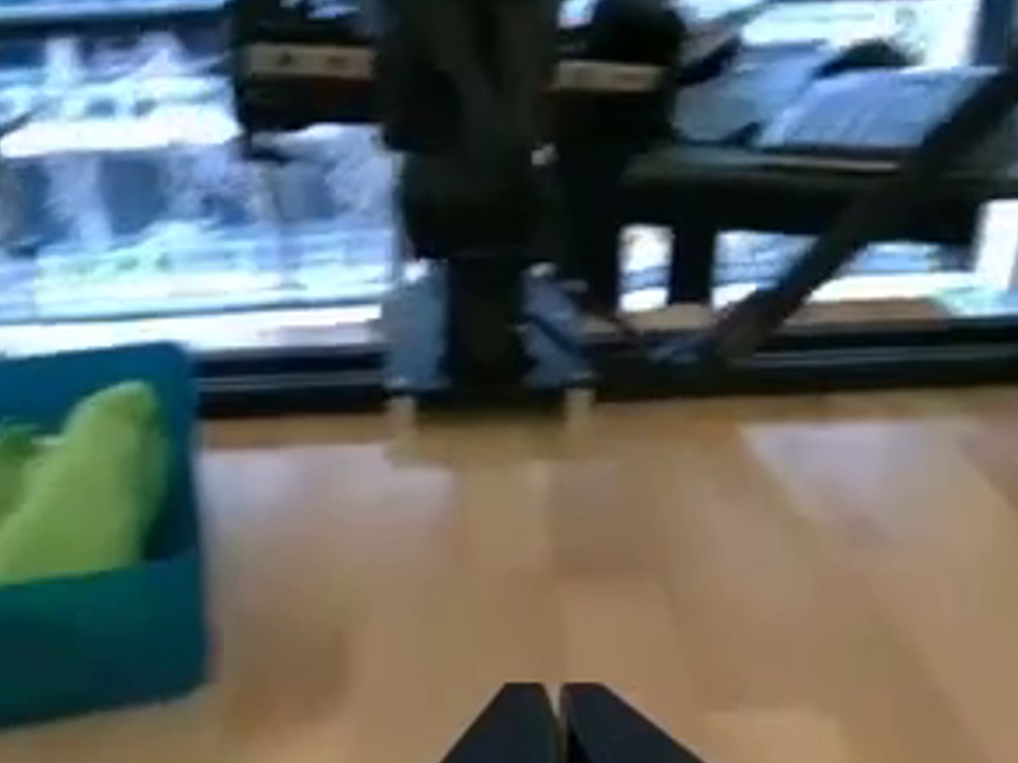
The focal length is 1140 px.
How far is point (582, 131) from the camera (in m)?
0.497
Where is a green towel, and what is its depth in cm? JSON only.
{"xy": [92, 488], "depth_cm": 49.5}
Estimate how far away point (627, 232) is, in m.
1.003
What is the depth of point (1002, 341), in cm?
73.7
